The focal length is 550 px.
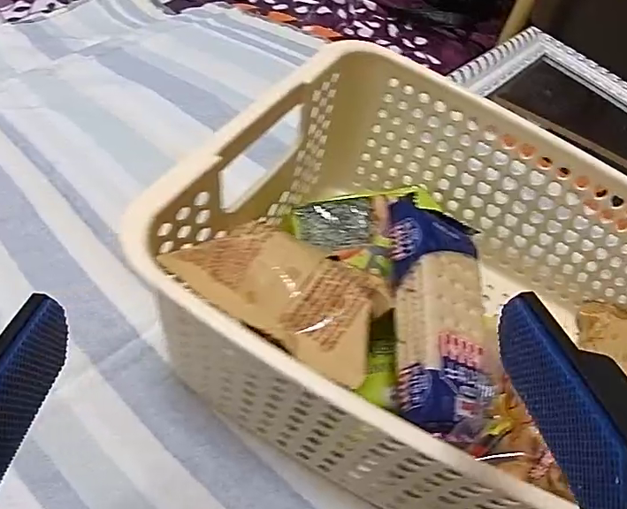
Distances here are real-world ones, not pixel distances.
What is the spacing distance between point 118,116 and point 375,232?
8.51 inches

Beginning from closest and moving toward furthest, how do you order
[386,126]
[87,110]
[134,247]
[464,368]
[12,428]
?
[12,428], [134,247], [464,368], [386,126], [87,110]

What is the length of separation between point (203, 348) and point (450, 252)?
0.382 ft

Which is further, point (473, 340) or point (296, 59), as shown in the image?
point (296, 59)

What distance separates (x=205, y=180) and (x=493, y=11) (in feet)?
2.519

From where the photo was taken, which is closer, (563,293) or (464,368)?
(464,368)

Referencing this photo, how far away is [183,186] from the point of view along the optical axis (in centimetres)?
19.6

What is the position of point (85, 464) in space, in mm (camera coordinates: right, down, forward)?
(-100, 100, 220)

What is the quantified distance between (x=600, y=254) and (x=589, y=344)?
2.06 inches

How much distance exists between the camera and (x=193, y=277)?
0.609 ft

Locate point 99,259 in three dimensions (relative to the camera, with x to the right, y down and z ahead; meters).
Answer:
(-0.119, 0.006, 0.290)

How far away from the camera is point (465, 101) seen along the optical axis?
0.914 ft

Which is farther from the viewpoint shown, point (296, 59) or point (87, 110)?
point (296, 59)

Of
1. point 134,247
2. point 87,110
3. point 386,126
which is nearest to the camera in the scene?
point 134,247

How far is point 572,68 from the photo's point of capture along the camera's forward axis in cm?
59.6

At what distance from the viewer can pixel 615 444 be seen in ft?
0.232

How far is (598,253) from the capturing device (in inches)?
11.45

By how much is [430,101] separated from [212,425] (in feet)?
0.668

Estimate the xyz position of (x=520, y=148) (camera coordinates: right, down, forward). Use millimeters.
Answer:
(114, -54, 279)

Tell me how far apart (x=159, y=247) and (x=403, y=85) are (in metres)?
0.171

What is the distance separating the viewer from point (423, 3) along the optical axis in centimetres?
78.2

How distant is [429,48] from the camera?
72.3cm

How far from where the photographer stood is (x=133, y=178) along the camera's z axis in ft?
1.093
